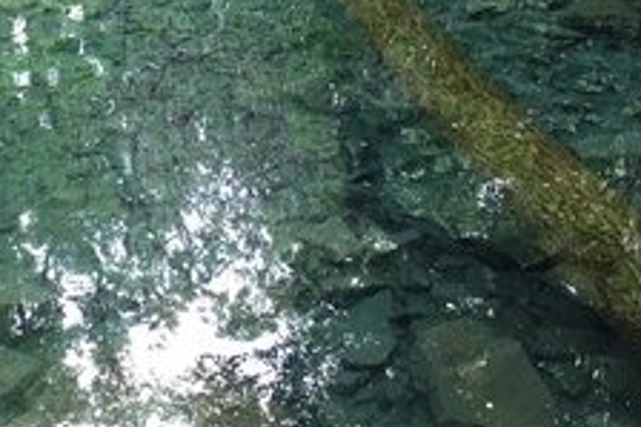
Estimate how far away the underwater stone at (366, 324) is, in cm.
307.8
